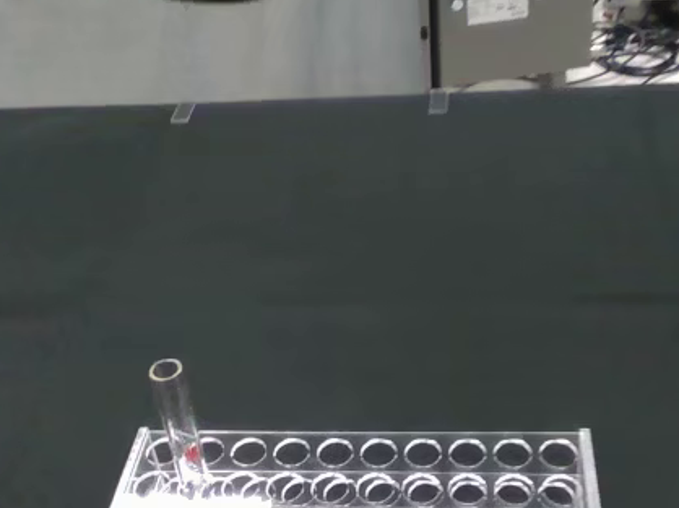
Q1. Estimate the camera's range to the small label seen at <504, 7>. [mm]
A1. 2037 mm

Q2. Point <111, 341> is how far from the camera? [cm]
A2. 73.9 cm

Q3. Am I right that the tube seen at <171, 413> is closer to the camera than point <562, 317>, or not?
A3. Yes

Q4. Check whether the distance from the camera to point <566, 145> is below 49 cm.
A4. No

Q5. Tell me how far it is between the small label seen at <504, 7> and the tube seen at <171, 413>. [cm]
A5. 170.3 cm

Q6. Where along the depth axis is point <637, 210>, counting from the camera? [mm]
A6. 806 mm

